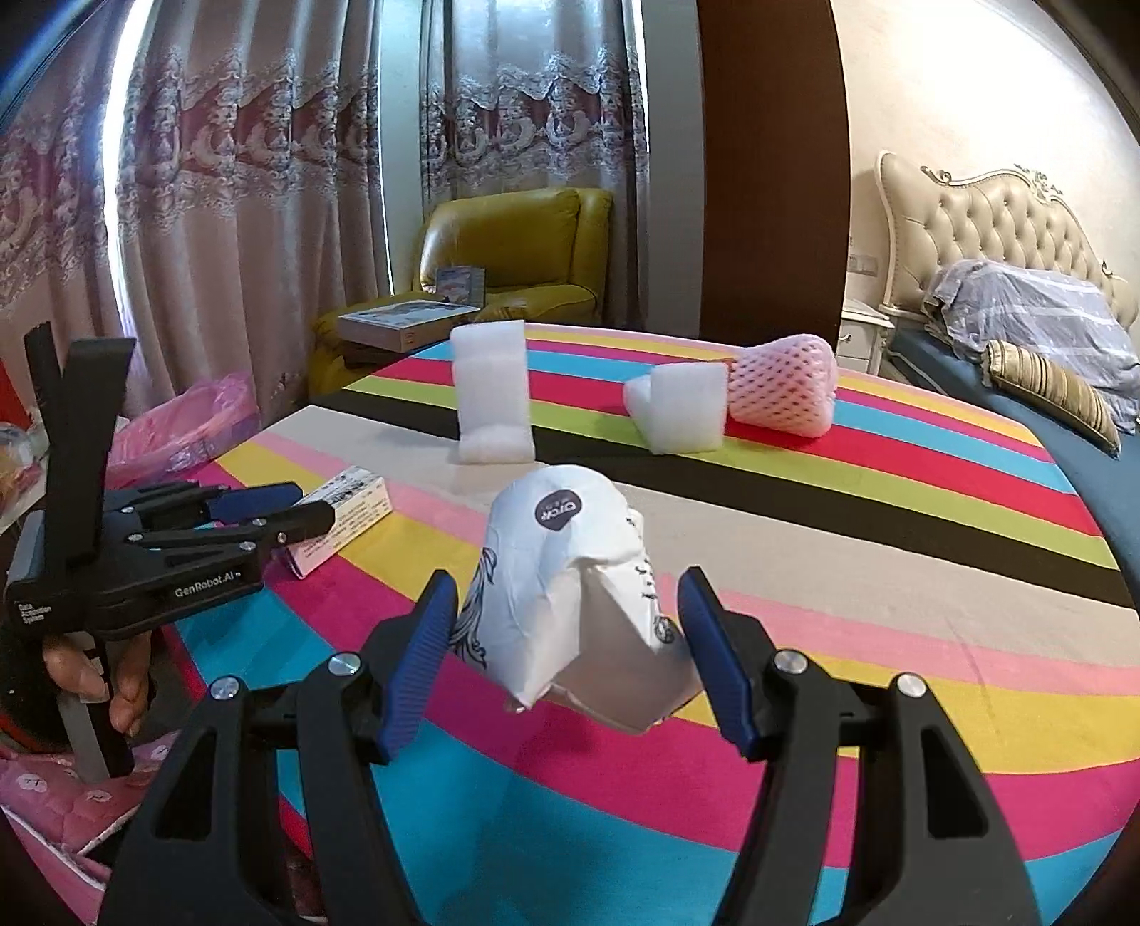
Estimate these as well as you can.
### Does the white foam block at pixel (489, 355) stretch wider than 1 inch? (Y/N)
Y

### Whats the length of the white foam block at pixel (489, 355)
Answer in inches.
I'd put the white foam block at pixel (489, 355) at 3.7 inches.

### Who is nearer to the camera, the white foam block at pixel (489, 355) or the striped cloth at pixel (924, 538)?
The striped cloth is closest.

